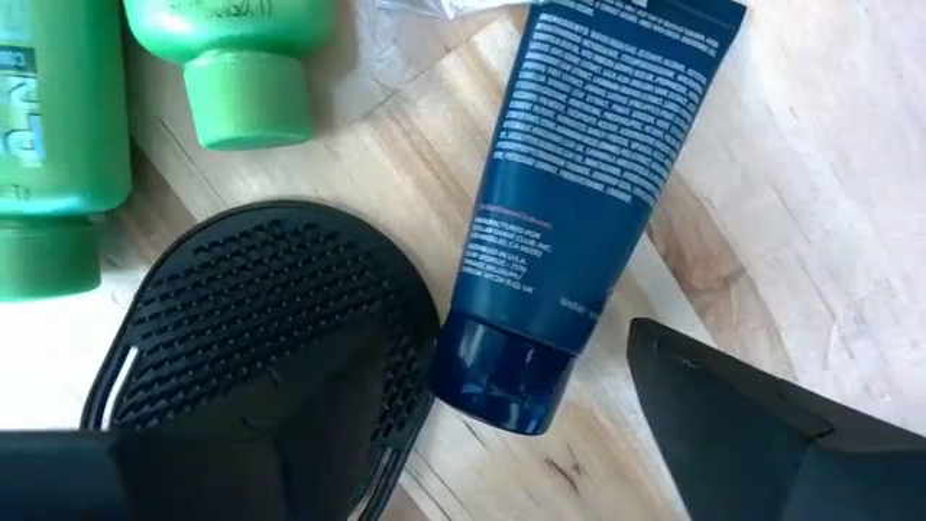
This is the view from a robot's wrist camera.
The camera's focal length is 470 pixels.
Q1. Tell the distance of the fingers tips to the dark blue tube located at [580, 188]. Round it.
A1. 4 centimeters.

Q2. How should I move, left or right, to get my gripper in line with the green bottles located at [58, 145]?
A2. Left.

